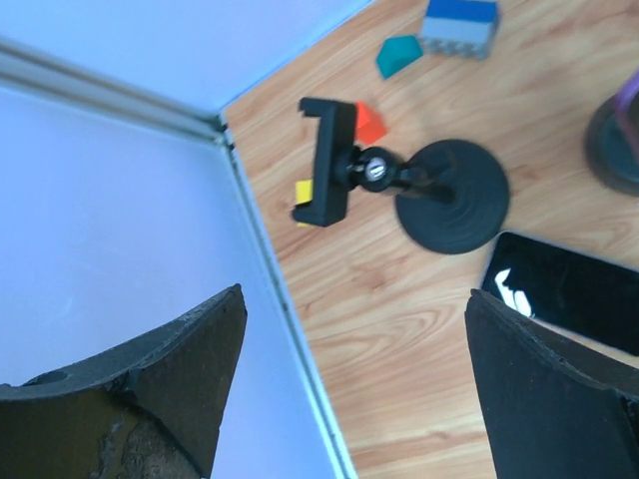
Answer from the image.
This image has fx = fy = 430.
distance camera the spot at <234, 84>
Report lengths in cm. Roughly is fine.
Roughly 55 cm.
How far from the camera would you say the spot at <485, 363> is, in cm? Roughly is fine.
Roughly 12 cm from the viewpoint.
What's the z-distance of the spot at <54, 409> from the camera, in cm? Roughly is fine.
Depth: 6 cm.
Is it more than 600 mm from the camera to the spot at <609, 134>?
no
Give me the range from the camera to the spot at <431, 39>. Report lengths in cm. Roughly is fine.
The spot at <431, 39> sits about 40 cm away.
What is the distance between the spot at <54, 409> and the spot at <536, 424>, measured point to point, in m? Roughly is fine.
Estimated: 0.09 m.
